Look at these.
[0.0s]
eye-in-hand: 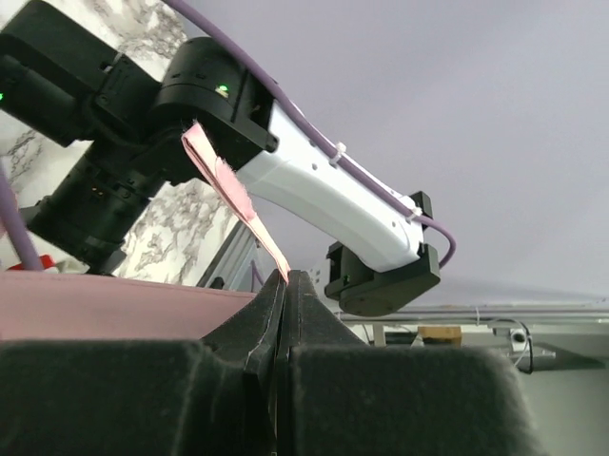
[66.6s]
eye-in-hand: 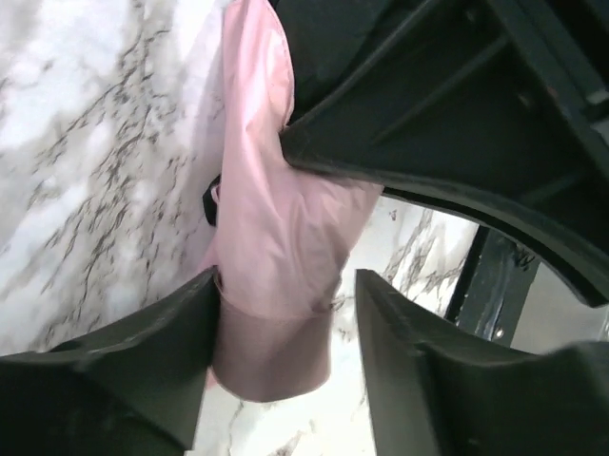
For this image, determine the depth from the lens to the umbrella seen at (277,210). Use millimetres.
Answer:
123 mm.
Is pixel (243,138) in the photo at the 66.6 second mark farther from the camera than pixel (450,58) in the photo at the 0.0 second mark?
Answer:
No.
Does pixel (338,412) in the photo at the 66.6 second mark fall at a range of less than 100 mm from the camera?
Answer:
No.
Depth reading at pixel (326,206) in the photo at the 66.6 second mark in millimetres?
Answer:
130 mm.
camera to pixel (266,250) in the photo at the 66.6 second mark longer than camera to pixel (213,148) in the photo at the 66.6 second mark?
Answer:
No.
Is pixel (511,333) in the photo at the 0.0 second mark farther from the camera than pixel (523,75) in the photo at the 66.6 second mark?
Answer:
Yes.
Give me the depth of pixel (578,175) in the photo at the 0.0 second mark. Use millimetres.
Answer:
691 mm.
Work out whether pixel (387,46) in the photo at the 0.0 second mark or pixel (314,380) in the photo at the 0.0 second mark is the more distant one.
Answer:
Pixel (387,46) in the photo at the 0.0 second mark.
